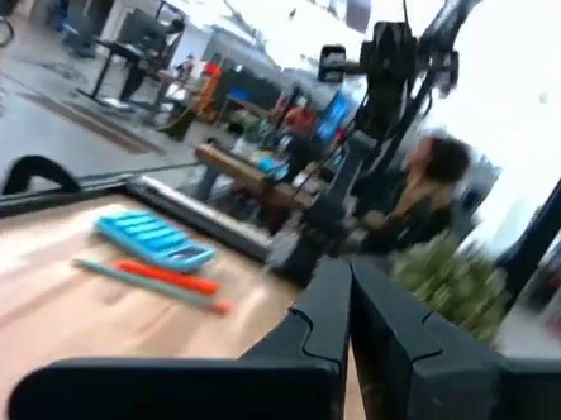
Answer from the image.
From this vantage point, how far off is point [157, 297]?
about 51.3 cm
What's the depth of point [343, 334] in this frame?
about 6.5 cm
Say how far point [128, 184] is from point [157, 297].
about 36.3 cm
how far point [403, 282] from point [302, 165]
about 144.5 cm
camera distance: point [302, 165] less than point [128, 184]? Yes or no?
no
